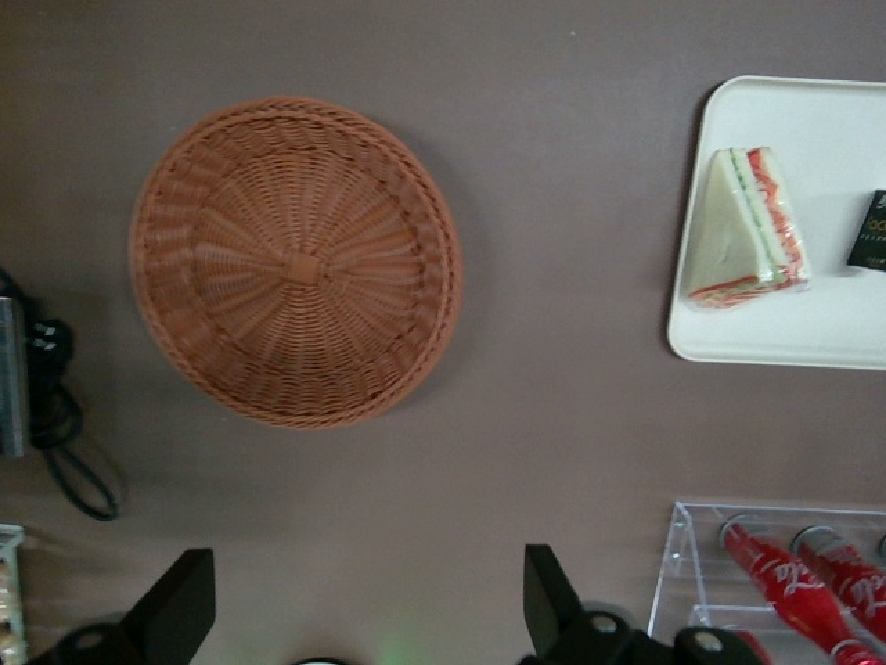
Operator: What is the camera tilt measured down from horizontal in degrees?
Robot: 75
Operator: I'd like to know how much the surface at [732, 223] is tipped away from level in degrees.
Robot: 82
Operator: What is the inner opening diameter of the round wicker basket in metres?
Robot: 0.275
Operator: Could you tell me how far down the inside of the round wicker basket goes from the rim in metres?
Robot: 0.042
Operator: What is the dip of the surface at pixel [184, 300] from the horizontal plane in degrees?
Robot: 49
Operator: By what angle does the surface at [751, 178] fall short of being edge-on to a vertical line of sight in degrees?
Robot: 47
